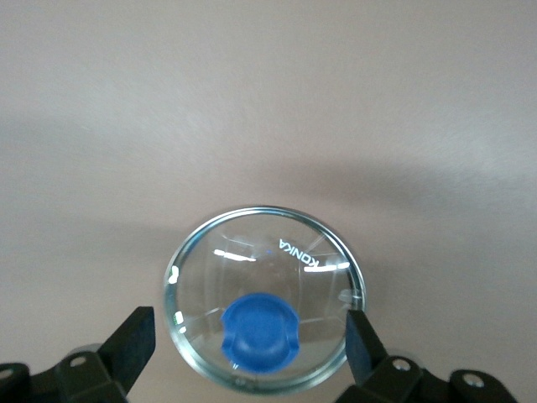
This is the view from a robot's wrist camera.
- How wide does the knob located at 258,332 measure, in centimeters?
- 5.4 cm
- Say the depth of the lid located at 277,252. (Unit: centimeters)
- 27.5 cm
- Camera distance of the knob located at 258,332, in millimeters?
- 230 mm
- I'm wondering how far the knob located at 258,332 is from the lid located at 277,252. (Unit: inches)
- 2.7 in
